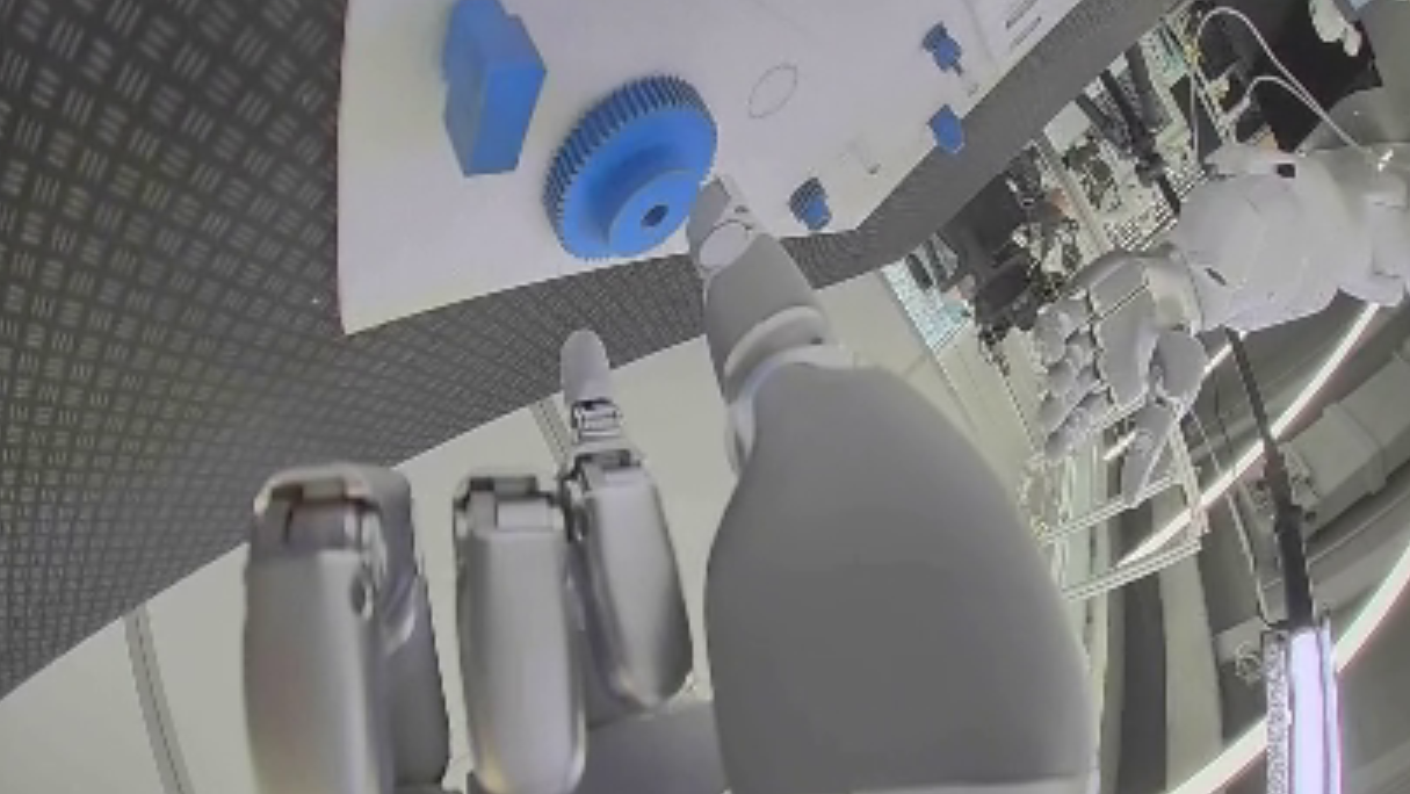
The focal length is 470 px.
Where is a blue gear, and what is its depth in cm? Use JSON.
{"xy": [635, 168], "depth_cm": 13.3}
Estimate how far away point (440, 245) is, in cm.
13.0
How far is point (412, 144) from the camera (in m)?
0.09
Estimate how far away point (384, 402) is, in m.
0.18
